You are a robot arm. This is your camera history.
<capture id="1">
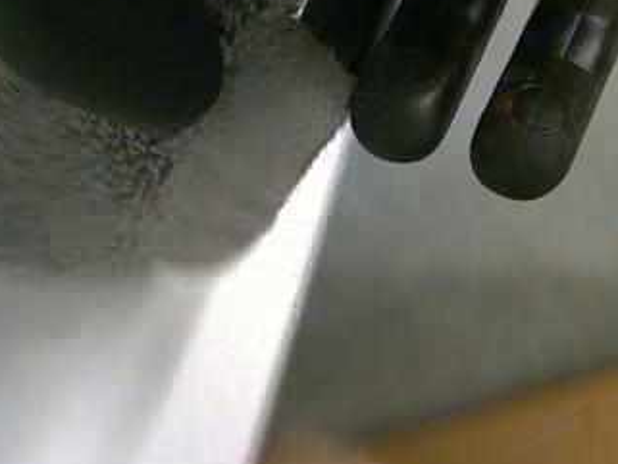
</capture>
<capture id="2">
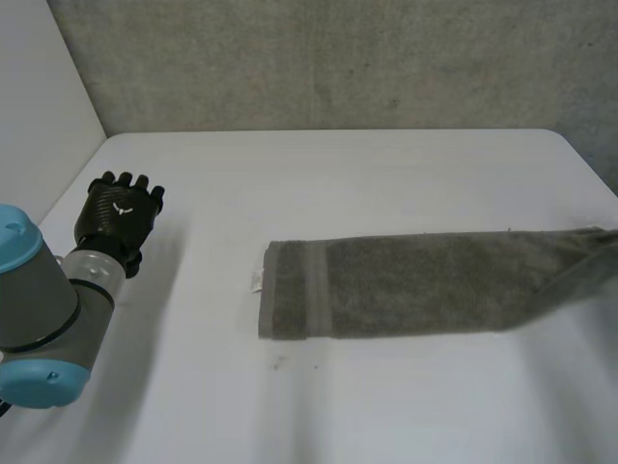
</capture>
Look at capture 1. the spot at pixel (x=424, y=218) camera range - 32 inches.
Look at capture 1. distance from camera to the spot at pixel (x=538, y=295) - 33 inches.
